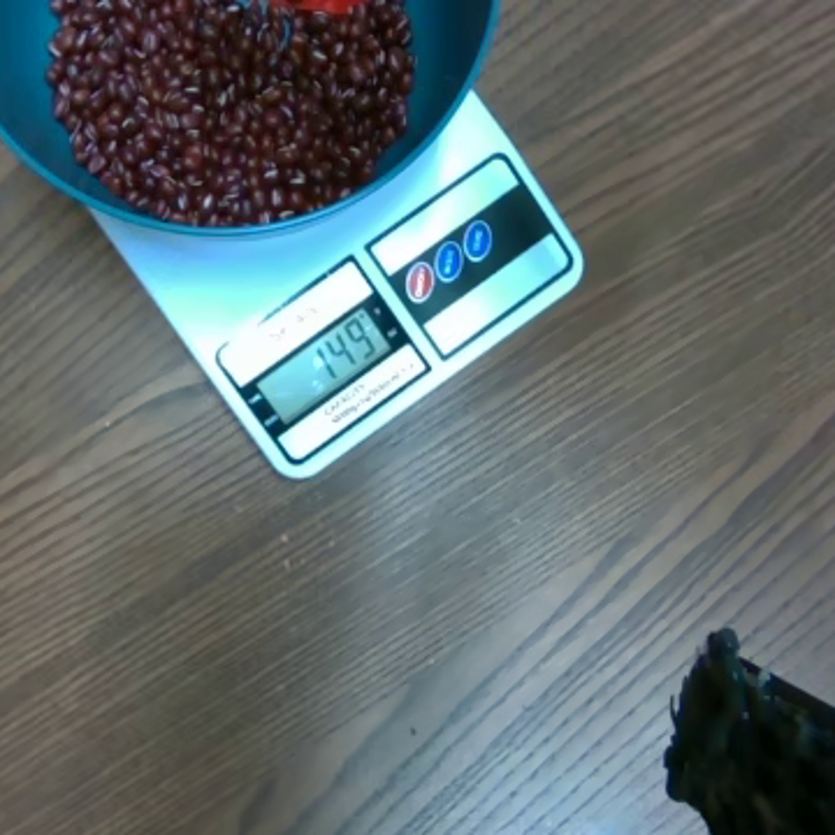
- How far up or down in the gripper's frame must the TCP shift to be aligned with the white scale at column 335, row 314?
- 22 mm down
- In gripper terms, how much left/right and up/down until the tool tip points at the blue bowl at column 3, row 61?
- 107 mm left, 70 mm up
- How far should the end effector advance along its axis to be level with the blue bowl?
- roughly 198 mm
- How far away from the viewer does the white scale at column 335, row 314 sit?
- roughly 300 mm
